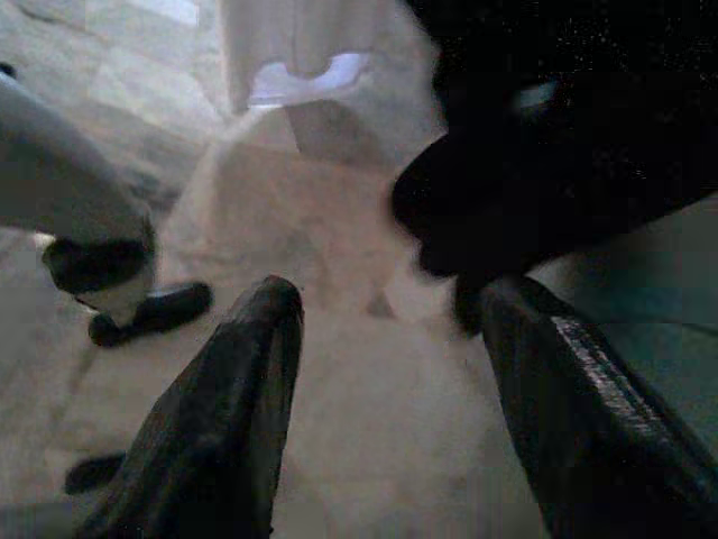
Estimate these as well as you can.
From the camera, how far is point 53,271, in mm? 390
What's the depth to point 275,125, in mm? 889
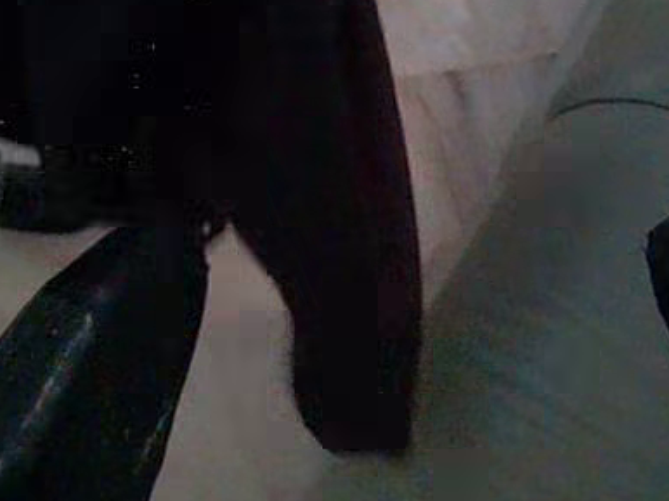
From the camera, how far is point 170,278, in mm? 90
What's the depth to point 97,481, in mm? 70
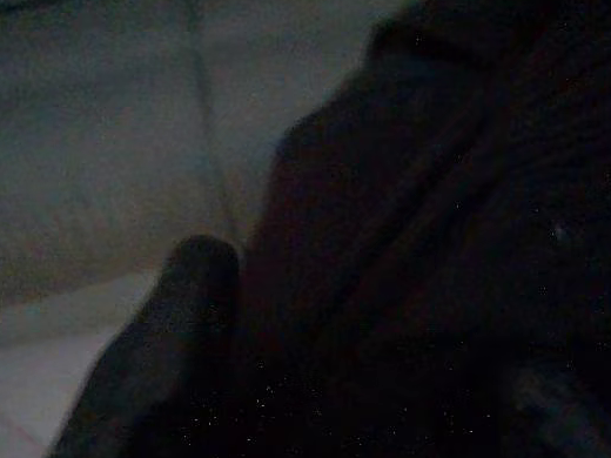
From the camera, how far is point 516,409, in mm? 64
What's the depth to point 539,386, in mm? 64
